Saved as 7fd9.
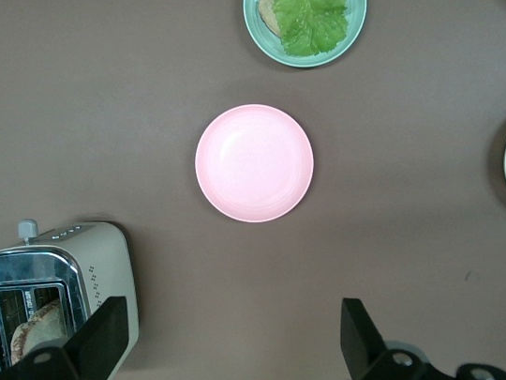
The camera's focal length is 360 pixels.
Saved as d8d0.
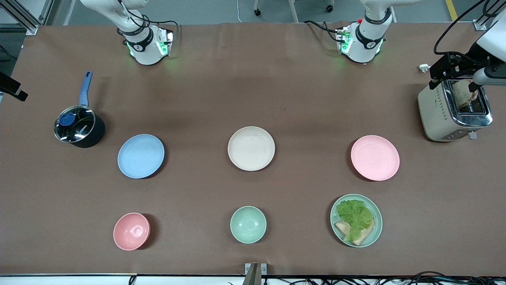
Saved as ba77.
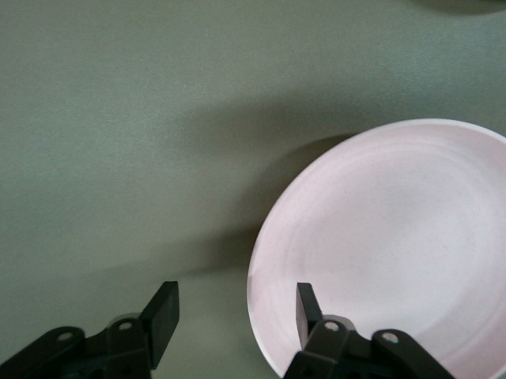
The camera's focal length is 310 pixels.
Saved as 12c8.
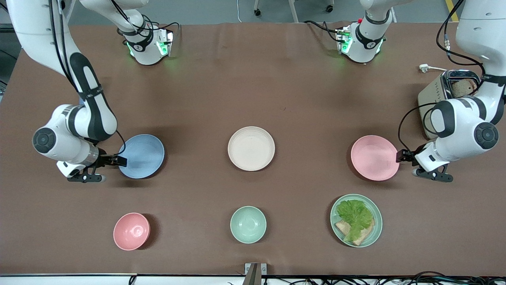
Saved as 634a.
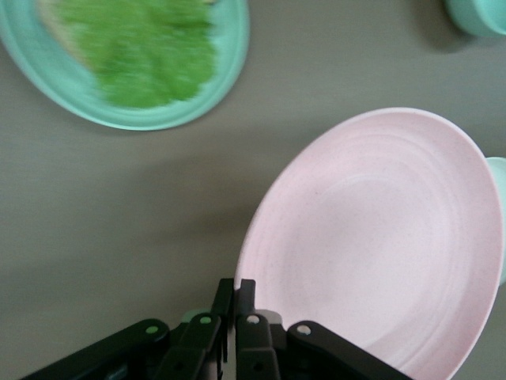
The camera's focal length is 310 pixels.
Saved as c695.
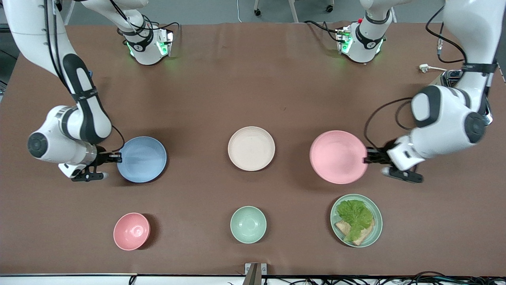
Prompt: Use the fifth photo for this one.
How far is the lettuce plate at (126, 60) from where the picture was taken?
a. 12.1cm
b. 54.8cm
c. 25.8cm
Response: c

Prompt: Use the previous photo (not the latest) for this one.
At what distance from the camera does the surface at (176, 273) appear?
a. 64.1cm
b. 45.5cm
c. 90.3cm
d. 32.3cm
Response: d

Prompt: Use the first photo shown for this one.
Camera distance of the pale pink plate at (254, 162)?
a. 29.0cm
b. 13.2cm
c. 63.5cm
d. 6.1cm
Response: c

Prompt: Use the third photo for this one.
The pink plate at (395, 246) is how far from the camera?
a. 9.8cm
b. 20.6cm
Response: b

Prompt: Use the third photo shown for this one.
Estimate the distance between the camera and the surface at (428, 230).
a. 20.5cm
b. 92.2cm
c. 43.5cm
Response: a

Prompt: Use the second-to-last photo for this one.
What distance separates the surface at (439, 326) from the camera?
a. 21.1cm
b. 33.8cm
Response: a

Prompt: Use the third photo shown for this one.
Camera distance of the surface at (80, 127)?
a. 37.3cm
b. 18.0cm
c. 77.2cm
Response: b

